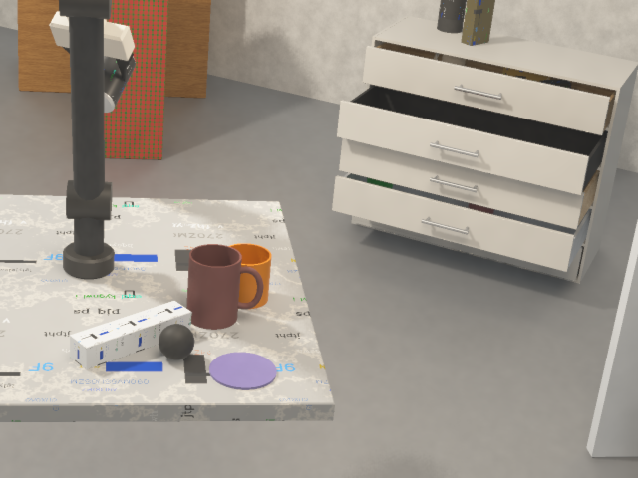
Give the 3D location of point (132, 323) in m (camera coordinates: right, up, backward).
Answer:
(-0.274, -0.123, -1.784)

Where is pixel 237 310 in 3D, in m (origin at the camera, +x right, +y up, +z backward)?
(-0.126, -0.111, -1.888)

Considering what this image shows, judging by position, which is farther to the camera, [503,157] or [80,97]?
[503,157]

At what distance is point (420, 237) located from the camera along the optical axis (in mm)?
3657

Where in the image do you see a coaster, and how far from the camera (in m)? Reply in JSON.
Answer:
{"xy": [242, 370], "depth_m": 1.756}

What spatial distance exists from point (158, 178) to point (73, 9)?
2.25 metres

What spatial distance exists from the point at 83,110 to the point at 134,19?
2.11m

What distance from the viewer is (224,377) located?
1.74 m

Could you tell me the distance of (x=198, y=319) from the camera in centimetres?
186.0

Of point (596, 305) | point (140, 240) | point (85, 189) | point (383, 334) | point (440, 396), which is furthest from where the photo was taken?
point (596, 305)

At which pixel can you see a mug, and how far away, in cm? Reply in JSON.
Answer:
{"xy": [217, 286], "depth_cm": 183.2}

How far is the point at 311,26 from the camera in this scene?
467.1 cm

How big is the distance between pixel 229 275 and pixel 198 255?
0.08 metres

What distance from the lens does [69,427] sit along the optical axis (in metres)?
2.65

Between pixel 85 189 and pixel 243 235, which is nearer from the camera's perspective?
pixel 85 189

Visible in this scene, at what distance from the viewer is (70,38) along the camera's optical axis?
5.695 ft

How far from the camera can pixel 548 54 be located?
349.3 centimetres

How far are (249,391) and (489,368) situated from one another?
1.43 m

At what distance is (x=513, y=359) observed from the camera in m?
3.09
